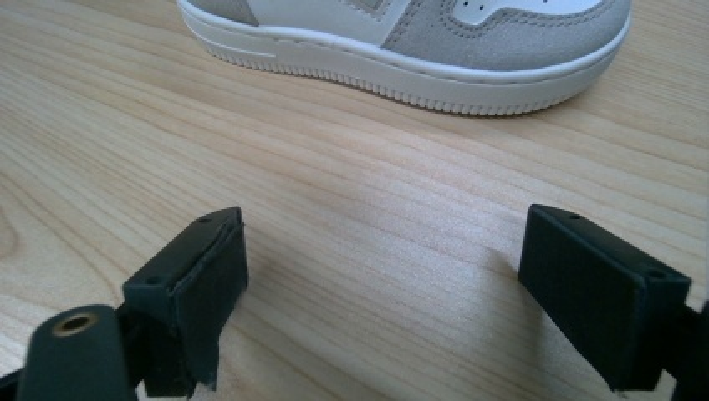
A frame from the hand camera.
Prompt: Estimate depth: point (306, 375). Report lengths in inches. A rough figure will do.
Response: 4 in.

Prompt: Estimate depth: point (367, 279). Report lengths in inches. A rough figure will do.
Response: 4 in.

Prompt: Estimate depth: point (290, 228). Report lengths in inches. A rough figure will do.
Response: 4 in.

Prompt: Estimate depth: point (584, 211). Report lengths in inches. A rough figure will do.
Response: 5 in.

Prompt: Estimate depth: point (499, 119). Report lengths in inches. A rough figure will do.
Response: 5 in.

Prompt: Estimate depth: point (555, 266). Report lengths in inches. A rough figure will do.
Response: 3 in.

